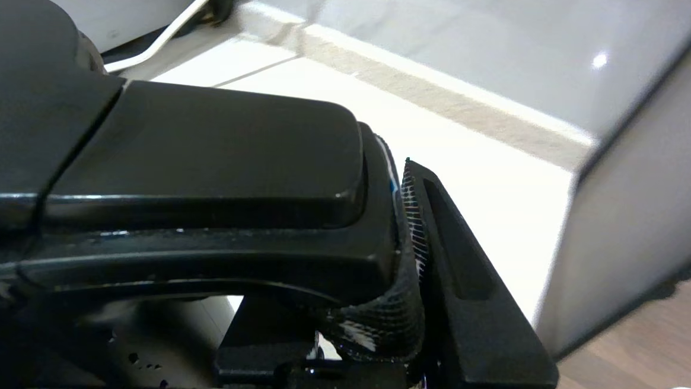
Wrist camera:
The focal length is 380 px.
Prompt: What's the distance to the spot at pixel (x=397, y=3) from the camera position (cm)?
Response: It's roughly 44.1 centimeters from the lens.

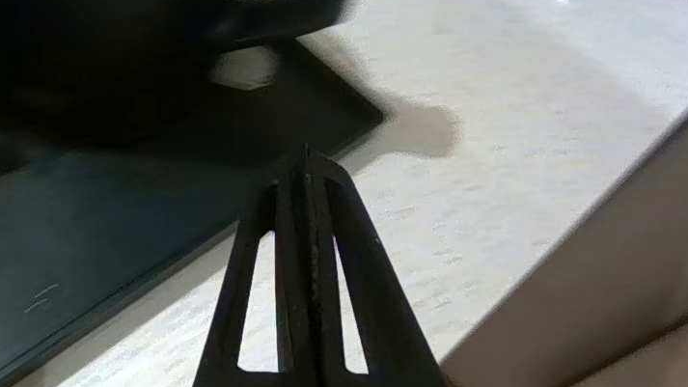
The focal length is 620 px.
Prompt: What's the distance to the spot at pixel (x=137, y=101) from the camera position (cm)?
Response: It's roughly 29.7 centimeters from the lens.

